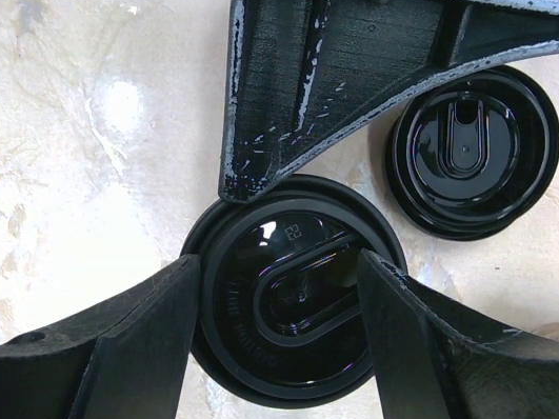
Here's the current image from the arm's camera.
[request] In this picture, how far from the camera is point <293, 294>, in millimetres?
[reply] approximately 149 mm
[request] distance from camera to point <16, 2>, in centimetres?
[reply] approximately 23.5 cm
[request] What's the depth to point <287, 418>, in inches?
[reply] approximately 9.9 in
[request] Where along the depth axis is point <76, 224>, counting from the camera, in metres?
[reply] approximately 0.239 m
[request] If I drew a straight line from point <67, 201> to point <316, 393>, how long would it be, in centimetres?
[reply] approximately 17.7 cm
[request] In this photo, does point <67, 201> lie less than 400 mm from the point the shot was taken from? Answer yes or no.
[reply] yes
